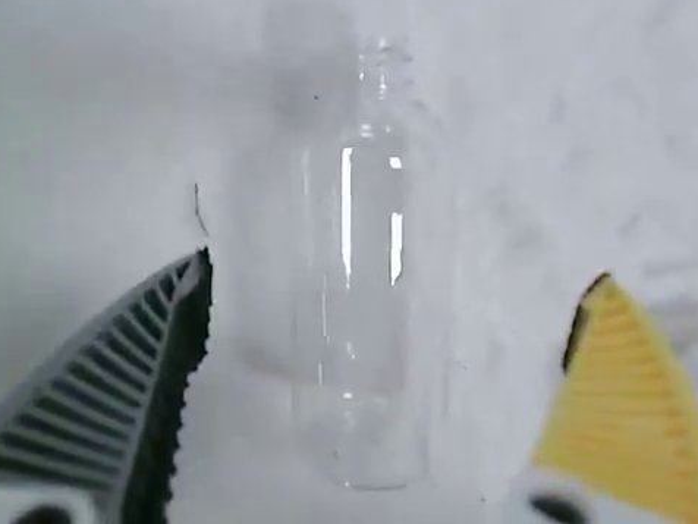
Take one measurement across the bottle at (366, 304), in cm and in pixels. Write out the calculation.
Actual span ≈ 13.6 cm
Opposite edges: (354, 488), (384, 39)
Span in pixels = sqrt((384 - 354)^2 + (488 - 39)^2) = 450 px
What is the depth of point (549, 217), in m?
0.18
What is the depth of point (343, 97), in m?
0.18
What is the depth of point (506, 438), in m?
0.19
